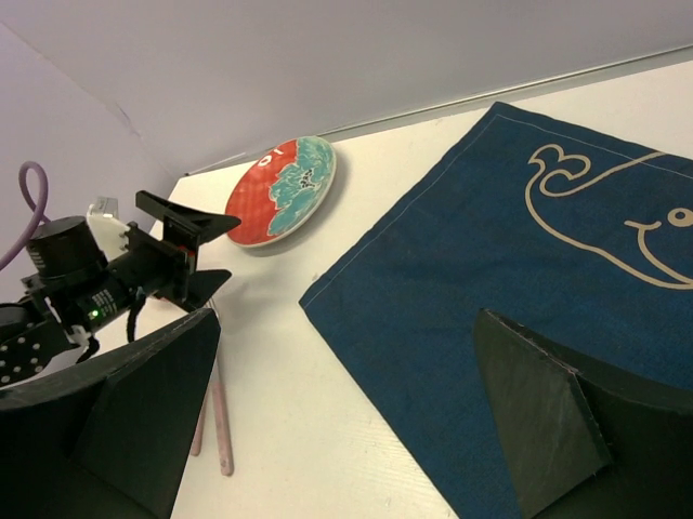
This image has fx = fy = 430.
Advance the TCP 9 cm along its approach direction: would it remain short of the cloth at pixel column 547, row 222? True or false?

true

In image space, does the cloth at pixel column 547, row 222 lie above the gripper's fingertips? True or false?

true

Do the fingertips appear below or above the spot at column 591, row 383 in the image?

above

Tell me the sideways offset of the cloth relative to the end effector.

right by 20.2 cm

